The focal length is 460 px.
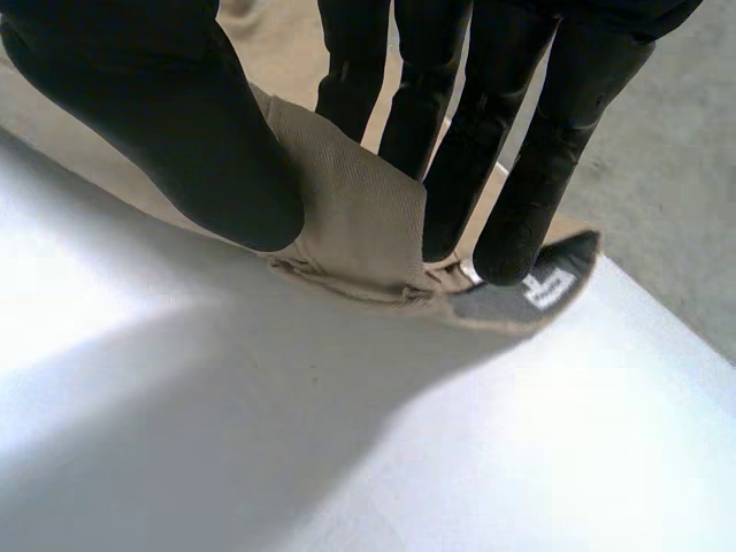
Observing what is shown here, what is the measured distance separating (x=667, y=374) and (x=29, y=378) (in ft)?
1.479

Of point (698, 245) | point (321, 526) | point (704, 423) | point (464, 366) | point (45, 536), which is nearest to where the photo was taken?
point (45, 536)

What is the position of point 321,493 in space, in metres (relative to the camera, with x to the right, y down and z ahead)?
(-0.014, 0.075, 0.152)

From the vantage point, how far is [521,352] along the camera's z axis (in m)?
0.280

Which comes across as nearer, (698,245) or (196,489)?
(196,489)

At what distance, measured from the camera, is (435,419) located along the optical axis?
205 mm

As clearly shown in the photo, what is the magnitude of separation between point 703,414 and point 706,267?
0.242 m

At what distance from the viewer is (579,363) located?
0.309m

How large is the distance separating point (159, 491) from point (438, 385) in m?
0.134

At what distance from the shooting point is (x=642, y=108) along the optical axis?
1.747ft

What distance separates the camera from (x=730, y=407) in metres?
0.422

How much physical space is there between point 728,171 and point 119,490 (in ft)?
2.077

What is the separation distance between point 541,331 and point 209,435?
0.239 m

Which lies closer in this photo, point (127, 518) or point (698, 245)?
point (127, 518)

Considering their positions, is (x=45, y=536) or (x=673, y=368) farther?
(x=673, y=368)

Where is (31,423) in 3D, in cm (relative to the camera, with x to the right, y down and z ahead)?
(-9.1, 4.2, 12.3)

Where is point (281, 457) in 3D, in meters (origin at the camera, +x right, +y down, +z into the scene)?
(-0.028, 0.063, 0.154)

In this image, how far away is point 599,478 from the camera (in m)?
0.234

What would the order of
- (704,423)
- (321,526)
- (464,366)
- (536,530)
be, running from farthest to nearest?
(704,423) > (464,366) > (536,530) > (321,526)

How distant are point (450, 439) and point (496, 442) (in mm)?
29

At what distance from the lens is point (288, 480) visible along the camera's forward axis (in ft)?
0.491

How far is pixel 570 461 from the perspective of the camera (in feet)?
0.758

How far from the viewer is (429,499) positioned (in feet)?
0.565
